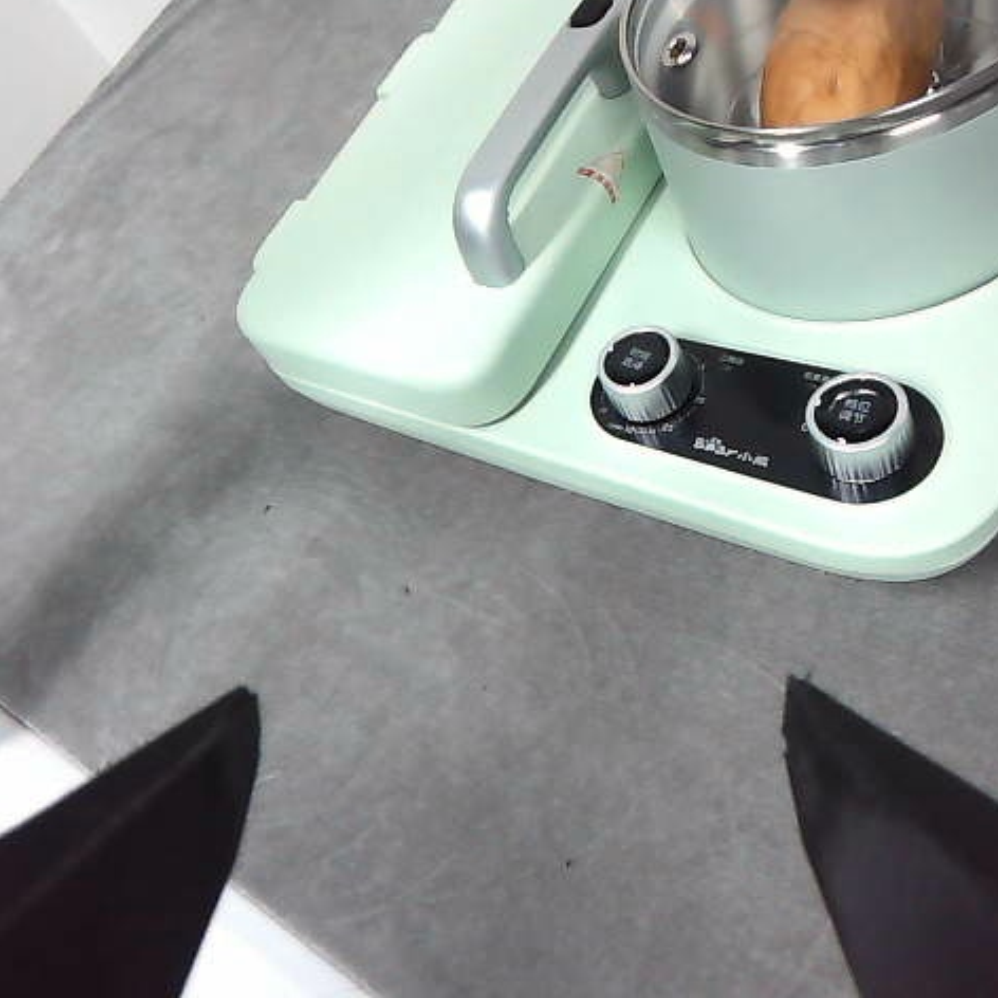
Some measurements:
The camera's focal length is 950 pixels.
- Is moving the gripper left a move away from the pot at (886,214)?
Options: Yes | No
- Yes
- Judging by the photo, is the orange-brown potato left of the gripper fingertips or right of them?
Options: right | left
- right
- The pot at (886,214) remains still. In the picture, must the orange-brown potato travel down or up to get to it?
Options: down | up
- down
